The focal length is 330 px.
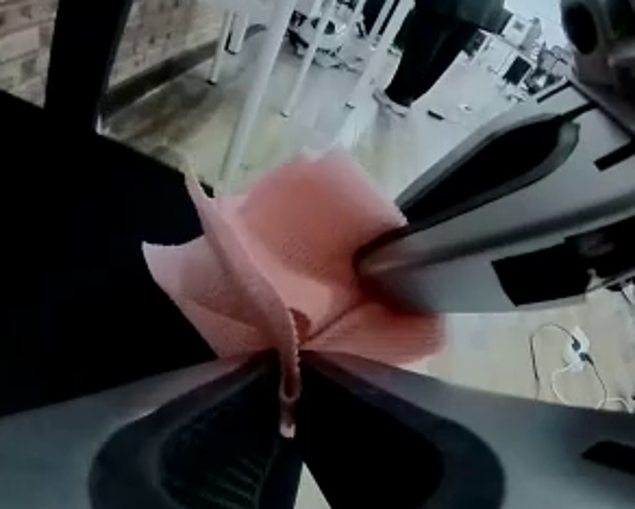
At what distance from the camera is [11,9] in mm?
344

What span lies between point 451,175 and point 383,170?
4.354ft

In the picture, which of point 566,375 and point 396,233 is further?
point 566,375

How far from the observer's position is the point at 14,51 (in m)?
0.41

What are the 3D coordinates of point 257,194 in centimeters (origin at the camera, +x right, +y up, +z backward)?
(-2.5, 2.5, -13.4)

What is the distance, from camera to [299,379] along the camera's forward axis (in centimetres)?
11.2

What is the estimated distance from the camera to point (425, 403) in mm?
75

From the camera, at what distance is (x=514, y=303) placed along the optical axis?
0.337 feet

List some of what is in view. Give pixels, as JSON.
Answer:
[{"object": "cloth", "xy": [294, 275]}]

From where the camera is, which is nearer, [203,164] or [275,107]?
[203,164]

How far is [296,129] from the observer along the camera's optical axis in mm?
1293

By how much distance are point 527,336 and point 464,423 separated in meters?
1.18

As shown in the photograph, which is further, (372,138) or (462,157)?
(372,138)

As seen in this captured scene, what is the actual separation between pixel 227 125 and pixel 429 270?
3.770 feet

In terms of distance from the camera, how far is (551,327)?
109.8 centimetres

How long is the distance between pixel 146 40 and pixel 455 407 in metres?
1.21

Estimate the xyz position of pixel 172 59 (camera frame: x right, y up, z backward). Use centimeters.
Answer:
(-56.9, 75.9, -106.8)

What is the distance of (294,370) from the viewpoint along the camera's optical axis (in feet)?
0.37
